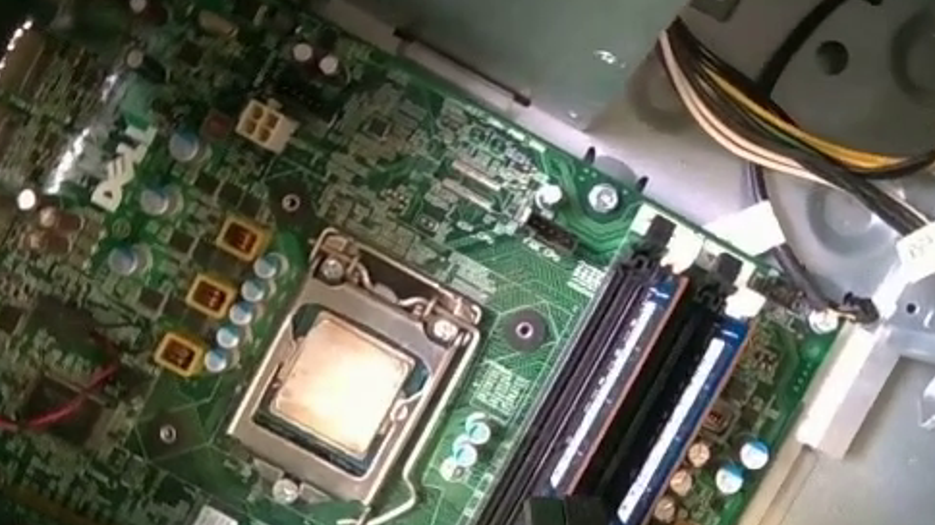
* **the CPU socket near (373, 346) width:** 5.1 centimetres
